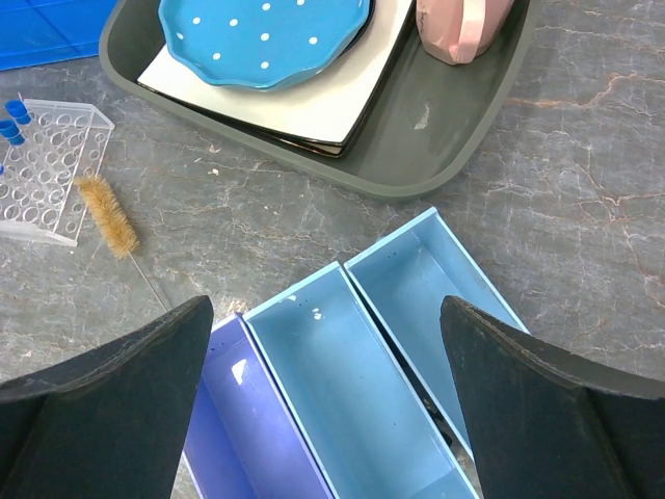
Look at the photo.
<question>What depth does the camera see pixel (484, 440) at, in cm?</question>
<answer>11.0 cm</answer>
<question>Which one is deeper in the image, pixel (586, 16) or pixel (352, 362)?</question>
<answer>pixel (586, 16)</answer>
<question>I'm checking: pixel (258, 379) further than 14 cm from the camera?</question>
<answer>yes</answer>
<question>depth of pixel (301, 311)
I need it in cm.</question>
<answer>32.4 cm</answer>
<question>What depth does the camera see pixel (611, 107) at, in cm?</question>
<answer>36.0 cm</answer>
<question>Need depth of pixel (494, 341) from the camera. I need it in cm.</question>
<answer>10.2 cm</answer>
<question>What's the distance between pixel (258, 379) and pixel (494, 341), in cm?</question>
<answer>25.9 cm</answer>
